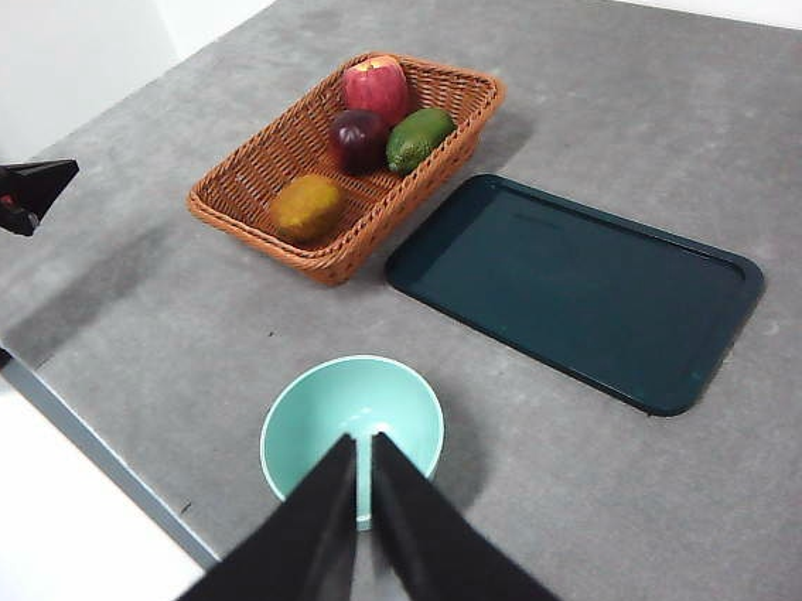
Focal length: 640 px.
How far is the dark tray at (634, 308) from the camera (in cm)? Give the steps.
True size: about 26.5 cm
Edges: (438, 210), (726, 349)
Size in pixels = sqrt((726 - 438)^2 + (349 - 210)^2) = 320 px
Depth = focal length * true size / size in pixels = 640 * 26.5 / 320 = 53.0 cm
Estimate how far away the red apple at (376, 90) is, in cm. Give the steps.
True size: about 6.7 cm
Edges: (343, 90), (408, 90)
Size in pixels = 408 - 343 = 65 px
Depth = focal length * true size / size in pixels = 640 * 6.7 / 65 = 66.0 cm
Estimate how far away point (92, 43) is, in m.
1.38
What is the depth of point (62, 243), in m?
0.68
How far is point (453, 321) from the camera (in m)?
0.52
